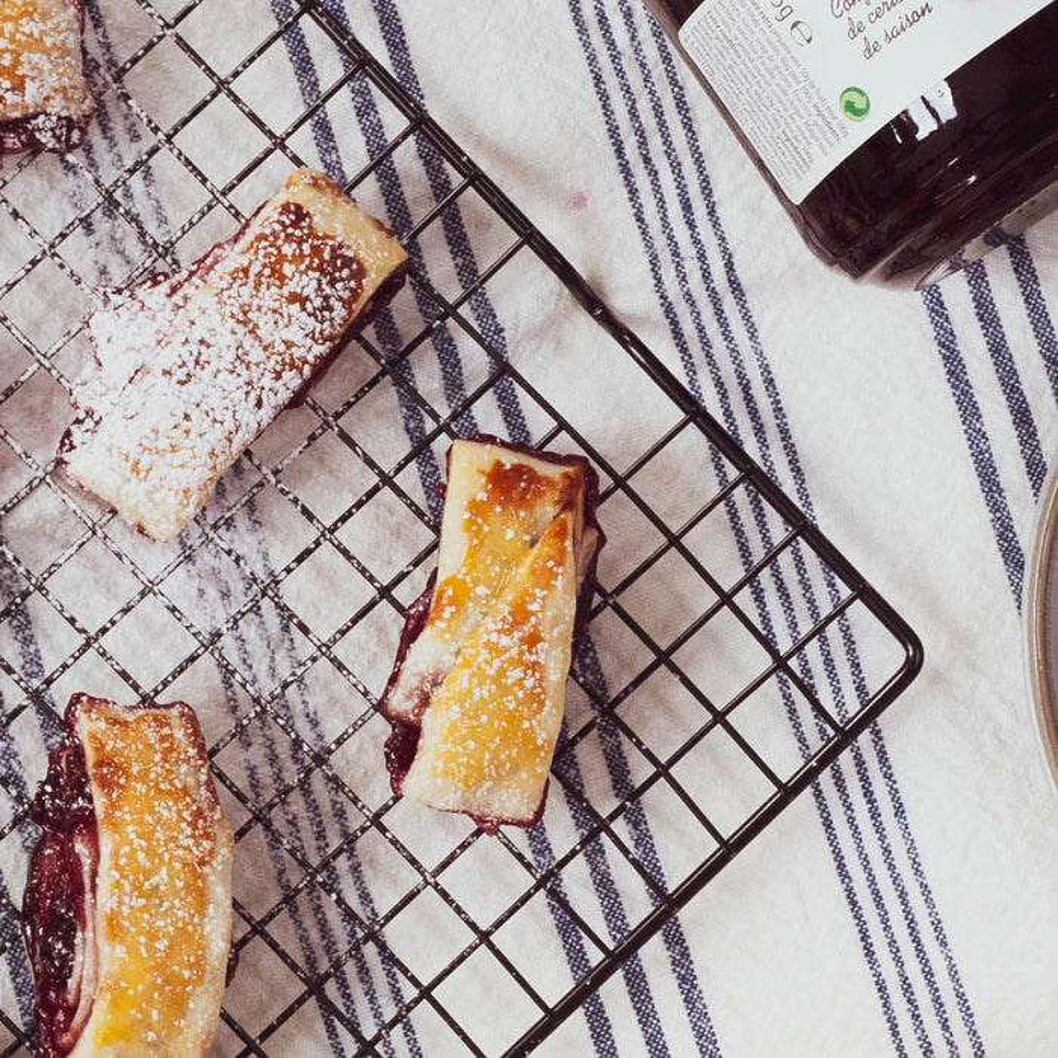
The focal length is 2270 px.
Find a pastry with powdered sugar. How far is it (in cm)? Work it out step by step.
Location: (494, 634)
Endpoints: (458, 809), (531, 449)
Apparent span = √((531 − 458)² + (809 − 449)²) = 367 px
Physical span ≈ 8.8 cm
Distance from the camera = focal length × physical span ÷ apparent span = 2270 × 8.8 ÷ 367 = 54.4 cm
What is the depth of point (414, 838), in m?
0.584
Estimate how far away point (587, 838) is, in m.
0.568
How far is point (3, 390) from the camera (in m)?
0.576
